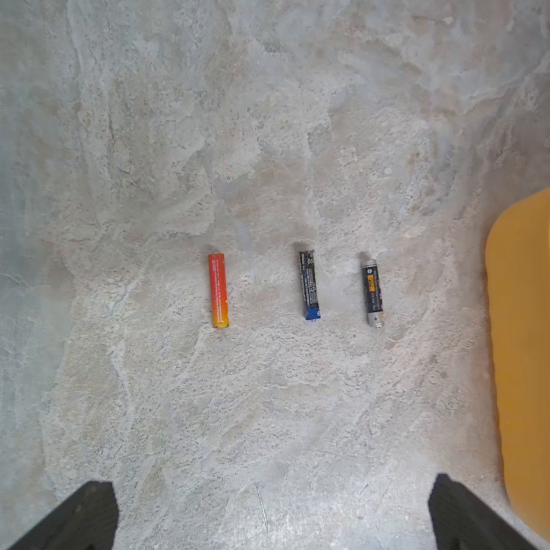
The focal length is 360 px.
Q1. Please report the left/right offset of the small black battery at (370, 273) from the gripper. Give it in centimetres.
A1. right: 6.1

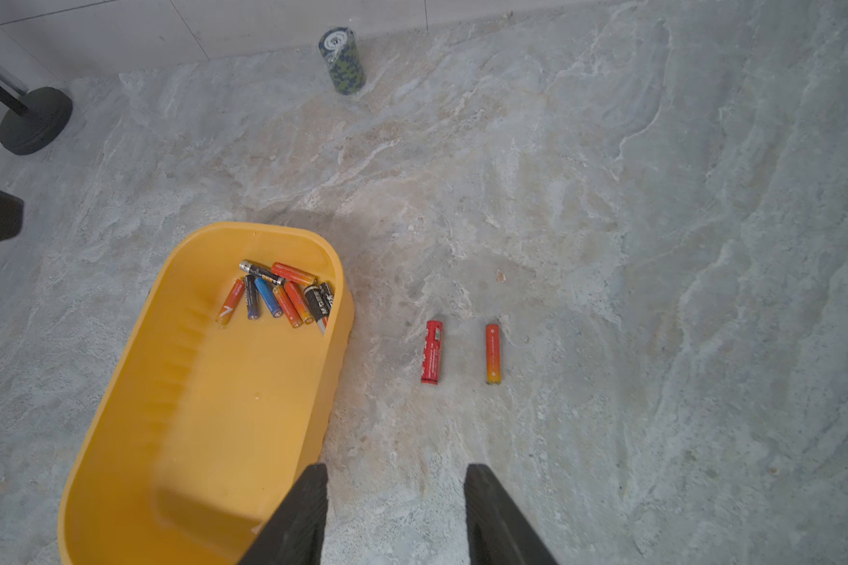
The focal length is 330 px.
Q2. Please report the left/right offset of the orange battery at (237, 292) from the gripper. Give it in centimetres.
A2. left: 15.8

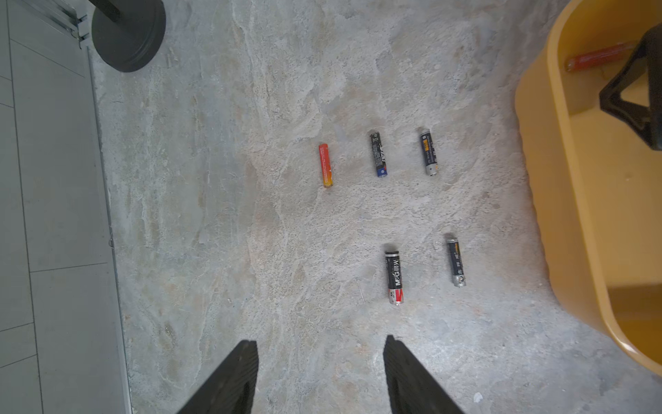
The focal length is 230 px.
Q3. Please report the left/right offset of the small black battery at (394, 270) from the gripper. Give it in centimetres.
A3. right: 6.8

